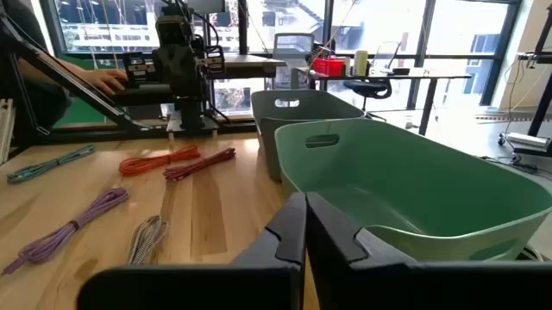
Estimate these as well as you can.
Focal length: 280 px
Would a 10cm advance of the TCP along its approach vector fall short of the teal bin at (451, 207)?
yes

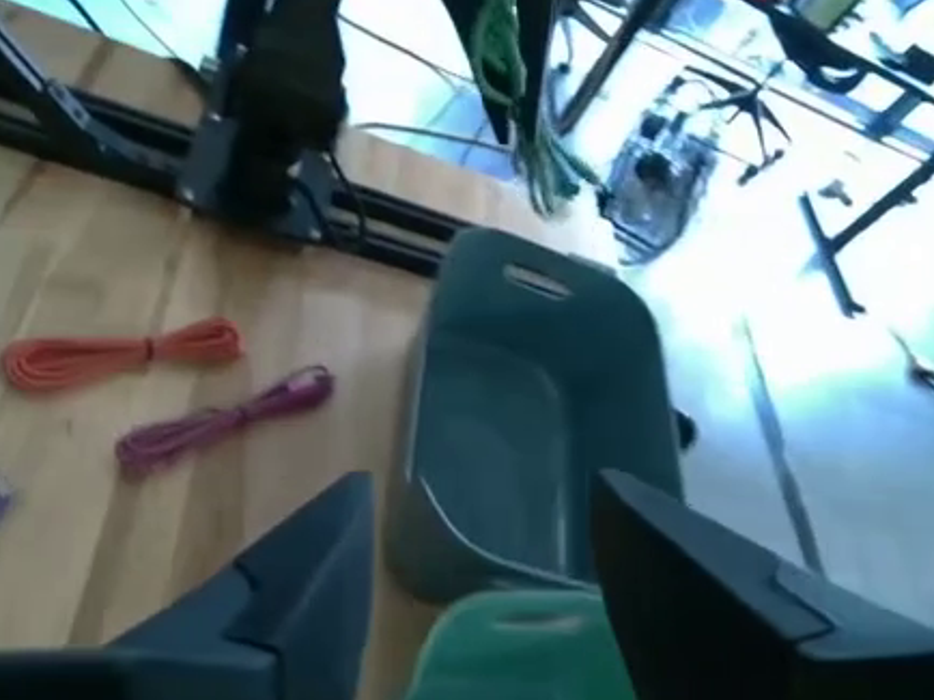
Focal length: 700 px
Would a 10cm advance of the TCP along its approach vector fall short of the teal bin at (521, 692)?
yes

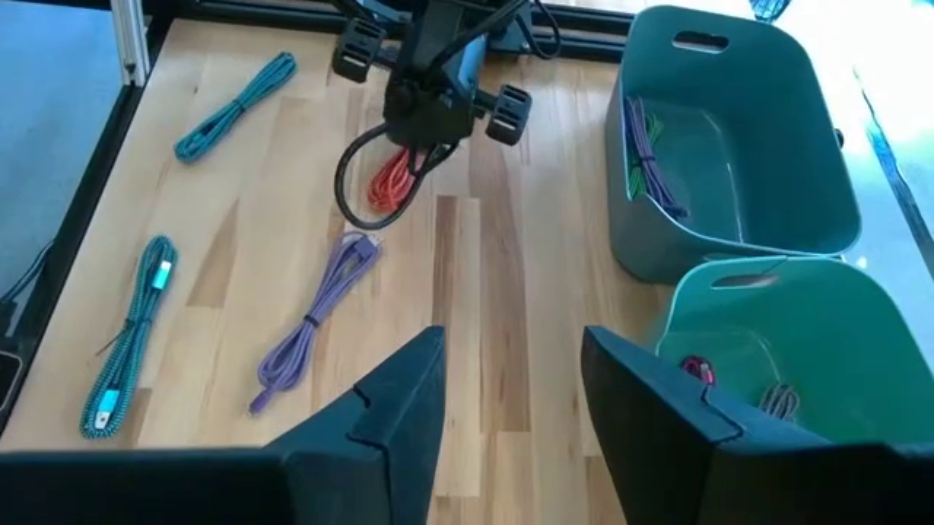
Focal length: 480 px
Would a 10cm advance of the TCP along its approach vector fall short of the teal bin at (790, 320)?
yes

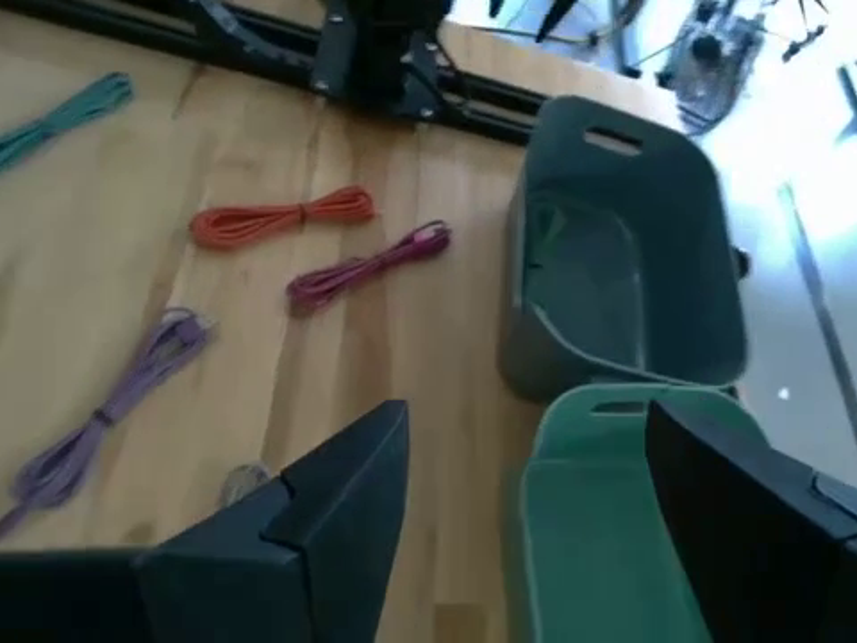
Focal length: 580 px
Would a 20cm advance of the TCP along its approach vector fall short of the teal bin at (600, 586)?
yes

